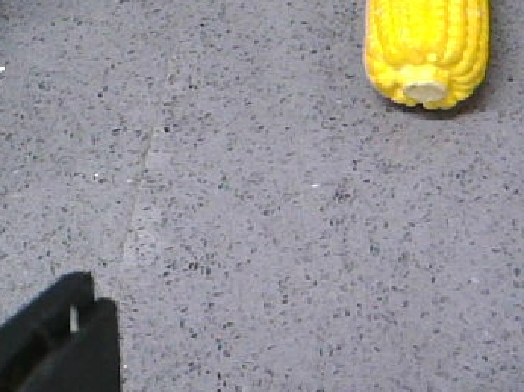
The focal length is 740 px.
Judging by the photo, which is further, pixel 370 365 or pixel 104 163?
pixel 104 163

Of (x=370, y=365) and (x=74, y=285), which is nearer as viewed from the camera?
(x=74, y=285)

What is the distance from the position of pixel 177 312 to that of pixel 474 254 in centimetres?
11.3

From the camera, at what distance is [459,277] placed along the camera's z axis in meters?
0.278

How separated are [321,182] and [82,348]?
0.679 ft

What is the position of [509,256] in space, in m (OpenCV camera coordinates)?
(0.093, 0.023, 0.280)

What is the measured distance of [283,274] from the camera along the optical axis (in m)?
0.288

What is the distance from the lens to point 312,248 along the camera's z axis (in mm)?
291

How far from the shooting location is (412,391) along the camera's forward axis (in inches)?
10.27

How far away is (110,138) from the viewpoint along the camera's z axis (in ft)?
1.079

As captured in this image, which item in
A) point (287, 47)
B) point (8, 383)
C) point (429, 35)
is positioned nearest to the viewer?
point (8, 383)

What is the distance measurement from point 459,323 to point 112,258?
134 mm

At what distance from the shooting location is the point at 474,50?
28.5cm

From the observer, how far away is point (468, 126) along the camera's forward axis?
12.21 inches

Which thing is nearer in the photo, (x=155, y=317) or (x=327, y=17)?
(x=155, y=317)

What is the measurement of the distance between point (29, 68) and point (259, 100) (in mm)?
111

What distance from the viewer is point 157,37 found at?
0.356m

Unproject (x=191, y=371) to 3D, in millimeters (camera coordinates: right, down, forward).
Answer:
(-24, 61, 274)

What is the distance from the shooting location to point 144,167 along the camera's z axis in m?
0.320

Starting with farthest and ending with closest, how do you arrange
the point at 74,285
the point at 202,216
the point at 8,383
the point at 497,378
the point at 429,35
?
the point at 202,216, the point at 429,35, the point at 497,378, the point at 74,285, the point at 8,383

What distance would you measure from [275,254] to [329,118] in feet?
0.221

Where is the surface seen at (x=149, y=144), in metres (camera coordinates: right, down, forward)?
(-0.048, -0.022, 0.325)

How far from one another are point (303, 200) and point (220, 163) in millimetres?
40
